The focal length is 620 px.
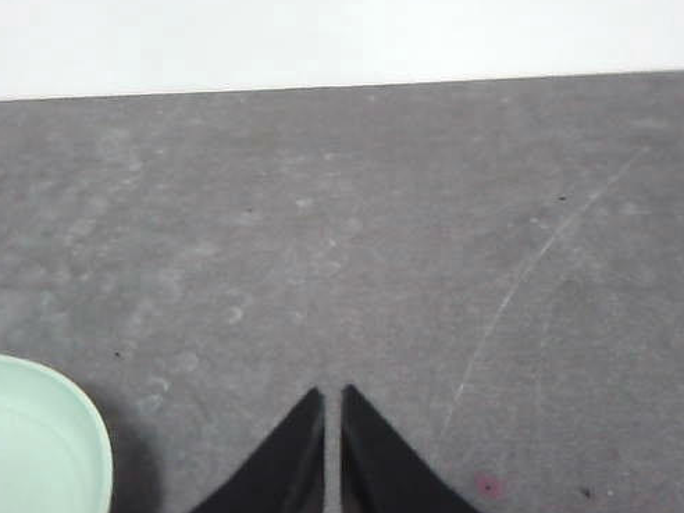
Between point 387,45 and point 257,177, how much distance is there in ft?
0.79

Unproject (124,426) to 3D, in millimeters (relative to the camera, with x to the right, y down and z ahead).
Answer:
(-100, 78, 288)

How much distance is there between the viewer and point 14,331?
35.0 cm

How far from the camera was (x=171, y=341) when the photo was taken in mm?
337

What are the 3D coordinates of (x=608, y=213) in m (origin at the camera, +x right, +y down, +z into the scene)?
(0.181, -0.029, 0.431)

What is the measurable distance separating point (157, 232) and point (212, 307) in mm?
105

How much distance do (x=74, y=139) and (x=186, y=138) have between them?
0.11m

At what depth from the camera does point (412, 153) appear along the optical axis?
534mm

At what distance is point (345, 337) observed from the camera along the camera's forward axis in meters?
0.33

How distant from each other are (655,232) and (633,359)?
13.2 centimetres

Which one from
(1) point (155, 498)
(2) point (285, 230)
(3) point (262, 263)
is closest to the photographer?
(1) point (155, 498)

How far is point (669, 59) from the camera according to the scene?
65.8 centimetres

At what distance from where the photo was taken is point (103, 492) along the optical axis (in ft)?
0.74

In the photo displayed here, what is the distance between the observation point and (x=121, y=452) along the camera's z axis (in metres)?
0.28

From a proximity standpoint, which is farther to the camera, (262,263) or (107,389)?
(262,263)

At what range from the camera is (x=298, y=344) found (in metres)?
0.33

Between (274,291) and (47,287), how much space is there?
0.470 feet

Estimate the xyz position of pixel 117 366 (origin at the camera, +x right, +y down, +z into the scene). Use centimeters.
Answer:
(-11.6, 5.7, 32.3)

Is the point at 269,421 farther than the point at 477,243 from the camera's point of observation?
No

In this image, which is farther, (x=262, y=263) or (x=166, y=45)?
(x=166, y=45)

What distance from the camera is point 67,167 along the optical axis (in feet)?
1.78

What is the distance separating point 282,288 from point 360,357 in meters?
0.08

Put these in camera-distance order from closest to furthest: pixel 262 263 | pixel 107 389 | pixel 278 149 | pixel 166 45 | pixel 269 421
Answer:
1. pixel 269 421
2. pixel 107 389
3. pixel 262 263
4. pixel 278 149
5. pixel 166 45
